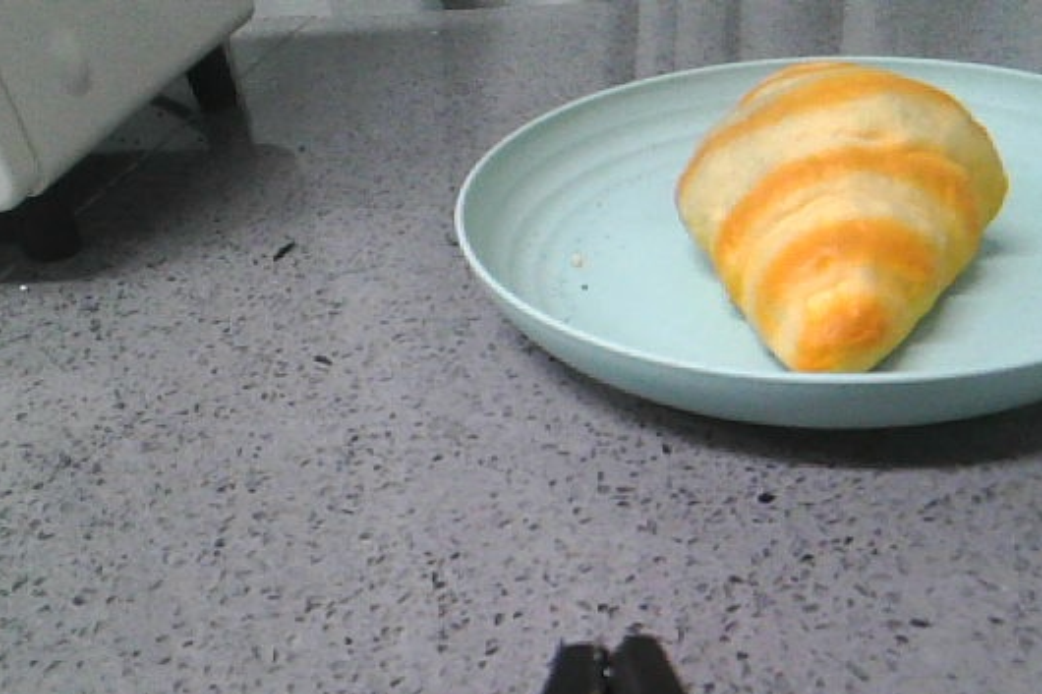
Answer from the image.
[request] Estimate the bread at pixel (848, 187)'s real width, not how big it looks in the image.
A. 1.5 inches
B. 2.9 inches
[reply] B.
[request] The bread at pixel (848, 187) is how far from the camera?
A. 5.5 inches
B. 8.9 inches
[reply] B.
